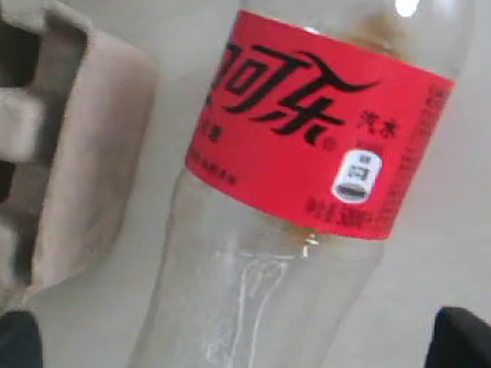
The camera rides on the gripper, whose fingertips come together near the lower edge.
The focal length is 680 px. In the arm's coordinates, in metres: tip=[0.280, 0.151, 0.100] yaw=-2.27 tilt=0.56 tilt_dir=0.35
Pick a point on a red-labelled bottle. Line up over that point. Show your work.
Red-labelled bottle: at (277, 218)
Going straight down, the gripper lands at: (391, 254)
Offset right in the image ≈ -0.015 m
Offset up in the image ≈ 0.018 m
Image right, in the arm's axes = (cos(yaw), sin(yaw)) = (cos(-2.27), sin(-2.27)) = (-0.644, -0.765)
Image up, in the arm's axes = (-sin(yaw), cos(yaw)) = (0.765, -0.644)
Move = offset right × image right + offset up × image up = -0.015 × (-0.644, -0.765) + 0.018 × (0.765, -0.644) = (0.023, 0.000) m
Target = tip + move = (0.280, 0.151) + (0.023, 0.000) = (0.303, 0.151) m
Length of the move = √(0.023² + 0.000²) = 0.023 m
Already lined up (within 0.02 m)? 0.023 ≥ 0.02, so no
